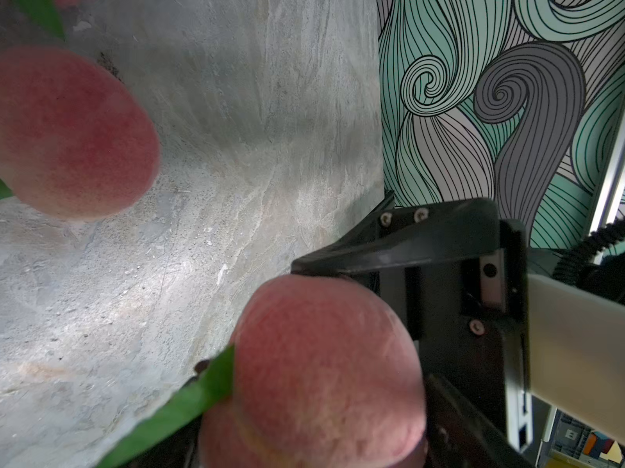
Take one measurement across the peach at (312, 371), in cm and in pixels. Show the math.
True size ~ 5.6 cm
Edge pixels: (234, 370), (421, 373)
Apparent size = sqrt((421 - 234)**2 + (373 - 370)**2) = 187 px
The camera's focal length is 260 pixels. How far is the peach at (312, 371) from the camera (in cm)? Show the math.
Depth = focal length * true size / apparent size = 260 * 5.6 / 187 = 7.8 cm
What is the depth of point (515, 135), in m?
0.542
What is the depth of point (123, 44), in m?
0.190
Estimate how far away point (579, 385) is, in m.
0.100
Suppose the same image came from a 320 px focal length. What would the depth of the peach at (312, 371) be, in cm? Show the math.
Depth = focal length * true size / apparent size = 320 * 5.6 / 187 = 9.6 cm
